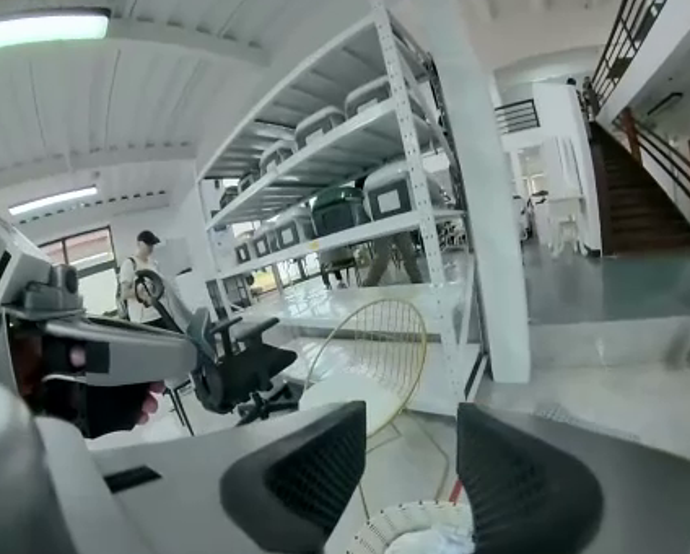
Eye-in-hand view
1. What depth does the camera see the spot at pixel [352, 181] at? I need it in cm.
172.5 cm
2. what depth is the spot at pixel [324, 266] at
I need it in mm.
3595 mm
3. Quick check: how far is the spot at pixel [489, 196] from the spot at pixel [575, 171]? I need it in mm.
2570 mm
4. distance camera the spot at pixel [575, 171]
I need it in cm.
207.1 cm
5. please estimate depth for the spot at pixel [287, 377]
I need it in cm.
179.5 cm
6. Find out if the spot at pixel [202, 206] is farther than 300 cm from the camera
no
